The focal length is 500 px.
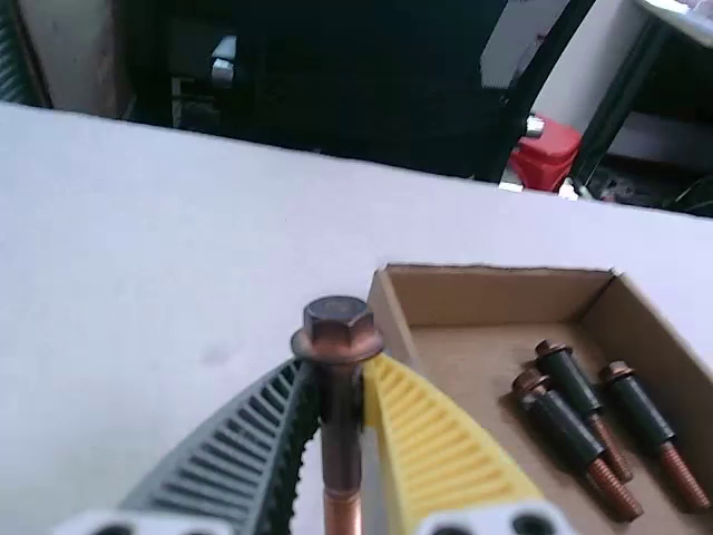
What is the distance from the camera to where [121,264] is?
27.7 cm

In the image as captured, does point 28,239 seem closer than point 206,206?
Yes

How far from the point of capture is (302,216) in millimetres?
349

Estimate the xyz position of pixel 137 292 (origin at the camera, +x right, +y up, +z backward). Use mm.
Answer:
(-115, -12, -264)

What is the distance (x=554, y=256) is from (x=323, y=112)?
0.422 meters

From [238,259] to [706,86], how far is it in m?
1.875

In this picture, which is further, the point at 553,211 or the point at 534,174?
the point at 534,174

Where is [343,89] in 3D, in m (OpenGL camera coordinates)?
(-0.019, 0.241, -0.676)

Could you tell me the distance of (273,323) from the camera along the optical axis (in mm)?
267

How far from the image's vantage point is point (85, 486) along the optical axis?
186 mm

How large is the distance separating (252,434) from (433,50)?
65.0 cm

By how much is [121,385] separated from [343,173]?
245 millimetres

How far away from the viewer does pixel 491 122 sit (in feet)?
2.391

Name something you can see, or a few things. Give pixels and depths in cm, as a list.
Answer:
- bolt [337,336]: 10.9 cm

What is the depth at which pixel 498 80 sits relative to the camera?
0.692 m

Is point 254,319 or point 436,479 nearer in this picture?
point 436,479

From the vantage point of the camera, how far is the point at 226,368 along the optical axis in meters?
0.240

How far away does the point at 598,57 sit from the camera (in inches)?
64.90
